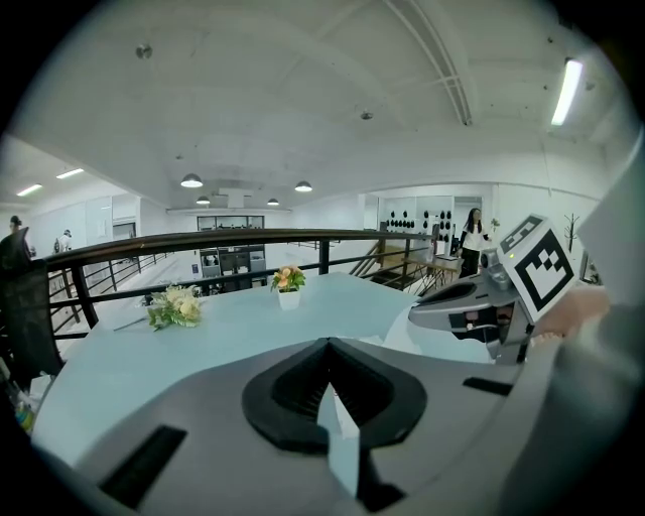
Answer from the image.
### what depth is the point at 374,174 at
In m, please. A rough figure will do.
3.36 m.

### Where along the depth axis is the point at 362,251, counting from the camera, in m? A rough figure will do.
3.35 m.

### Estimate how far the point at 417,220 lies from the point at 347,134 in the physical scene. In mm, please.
3357 mm.

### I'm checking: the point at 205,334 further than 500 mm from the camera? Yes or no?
No.

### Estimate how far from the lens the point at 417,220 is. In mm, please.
4449 mm.

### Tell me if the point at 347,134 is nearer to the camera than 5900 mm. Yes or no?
Yes.

